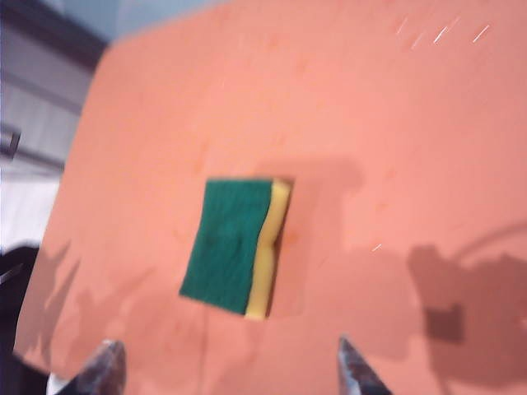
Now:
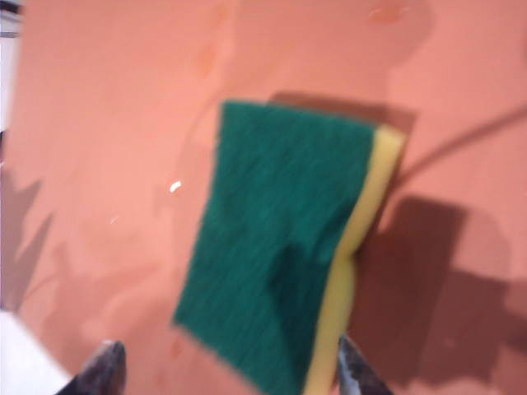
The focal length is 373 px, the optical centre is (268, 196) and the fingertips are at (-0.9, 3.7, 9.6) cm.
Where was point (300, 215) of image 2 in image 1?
[244, 223]
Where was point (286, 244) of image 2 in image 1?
[238, 238]
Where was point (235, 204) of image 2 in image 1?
[214, 225]
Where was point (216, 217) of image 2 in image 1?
[205, 232]
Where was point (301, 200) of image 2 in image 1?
[244, 217]
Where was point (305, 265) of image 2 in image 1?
[247, 244]
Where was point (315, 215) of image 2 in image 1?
[250, 221]
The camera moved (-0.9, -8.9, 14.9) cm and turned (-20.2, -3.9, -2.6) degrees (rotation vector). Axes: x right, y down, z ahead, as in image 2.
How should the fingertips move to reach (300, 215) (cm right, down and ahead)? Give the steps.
In image 1: (244, 223)
Lens distortion: small
Corrected for the turn = (244, 223) rotated by (20.2, 3.9, 2.6) degrees = (271, 88)
Parallax in y = 88 - 215 = -127 px
Pixels from centre = 88 - 196 = -108 px
Depth = (focal length * move down - pixels from centre * move ahead) / parallax = (373 * (-8.9) - (-108) * 14.9) / (-127) = (-3319.7 - (-1609.2)) / (-127) = -1710.5 / (-127) = 13.5 cm
Right of the camera = (x - centre x) * depth / focal length = (300 - 268) * 13.5 / 373 = 1.2 cm
Down from the camera = (y - centre y) * depth / focal length = (215 - 196) * 13.5 / 373 = 0.7 cm
Offset = (right, down, depth) - fingertips = (1.2, 0.7, 13.5) - (-0.9, 3.7, 9.6) = (2.1, -3.0, 3.9) cm
Would closing now pinch that exact spot? no
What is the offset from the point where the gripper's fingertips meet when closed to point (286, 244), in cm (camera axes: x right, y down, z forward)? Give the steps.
In image 1: (238, 238)
Lens distortion: small
Corrected for the turn = (238, 238) rotated by (20.2, 3.9, 2.6) degrees = (264, 104)
Parallax in y = 104 - 244 = -140 px
Pixels from centre = 104 - 196 = -92 px
Depth = (focal length * move down - pixels from centre * move ahead) / parallax = (373 * (-8.9) - (-92) * 14.9) / (-140) = (-3319.7 - (-1370.8)) / (-140) = -1948.9 / (-140) = 13.9 cm
Right of the camera = (x - centre x) * depth / focal length = (286 - 268) * 13.9 / 373 = 0.7 cm
Down from the camera = (y - centre y) * depth / focal length = (244 - 196) * 13.9 / 373 = 1.8 cm
Offset = (right, down, depth) - fingertips = (0.7, 1.8, 13.9) - (-0.9, 3.7, 9.6) = (1.6, -1.9, 4.3) cm
Would closing now pinch that exact spot? no
